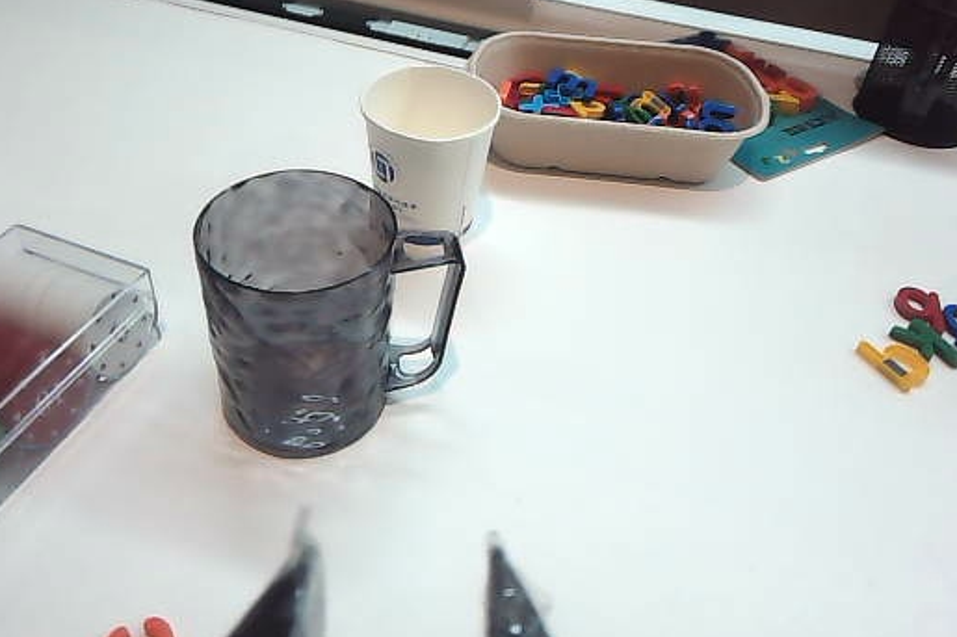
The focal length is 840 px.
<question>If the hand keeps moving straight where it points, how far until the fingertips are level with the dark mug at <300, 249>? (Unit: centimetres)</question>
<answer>Around 25.2 centimetres to go.</answer>
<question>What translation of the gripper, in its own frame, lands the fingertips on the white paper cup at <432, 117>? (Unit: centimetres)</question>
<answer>Move the gripper 2.4 centimetres to the left, 11.2 centimetres down and 37.2 centimetres forward.</answer>
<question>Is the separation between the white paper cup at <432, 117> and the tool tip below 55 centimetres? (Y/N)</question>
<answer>Y</answer>
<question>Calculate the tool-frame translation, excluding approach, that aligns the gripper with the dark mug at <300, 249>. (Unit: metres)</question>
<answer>The sideways and vertical offset from the gripper's axis to the dark mug at <300, 249> is 0.075 metres to the left and 0.124 metres down.</answer>
